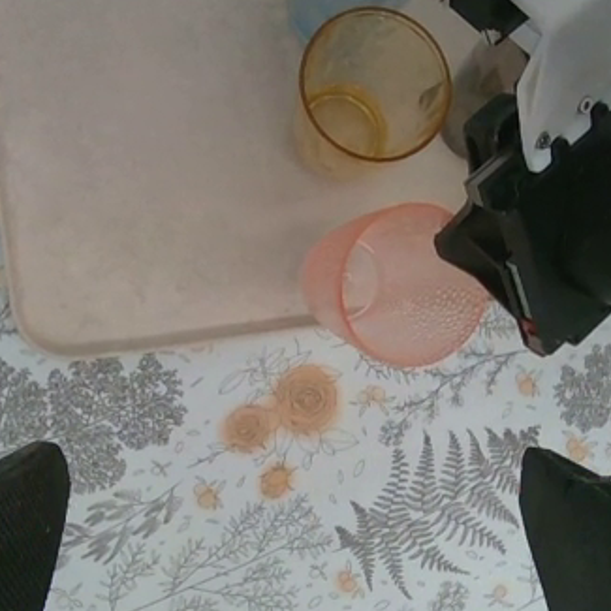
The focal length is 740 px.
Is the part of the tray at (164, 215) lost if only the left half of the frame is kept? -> No.
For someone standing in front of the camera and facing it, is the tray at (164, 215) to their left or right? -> Right.
